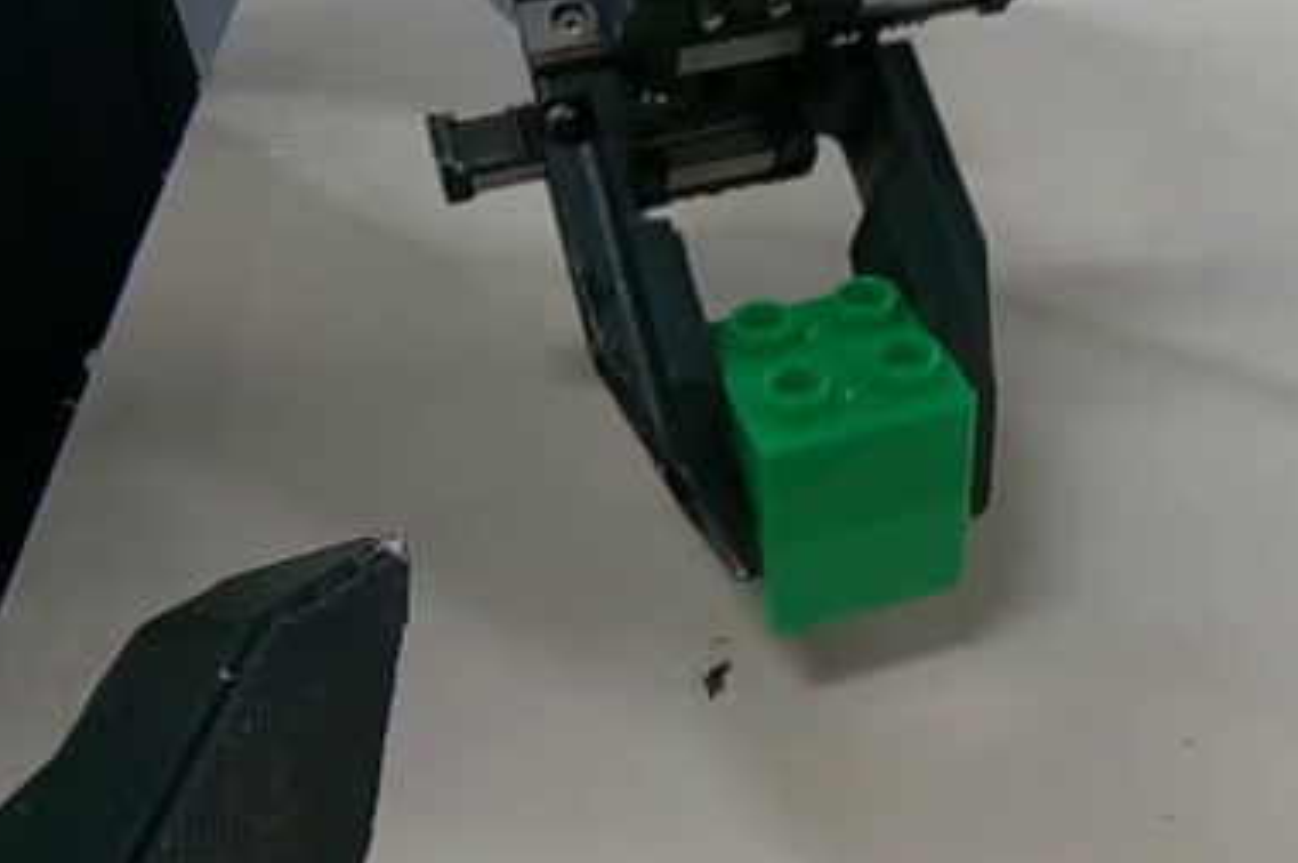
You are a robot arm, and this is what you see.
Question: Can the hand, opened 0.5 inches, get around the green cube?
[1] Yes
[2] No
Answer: [2]

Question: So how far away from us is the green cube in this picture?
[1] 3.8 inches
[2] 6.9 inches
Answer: [2]

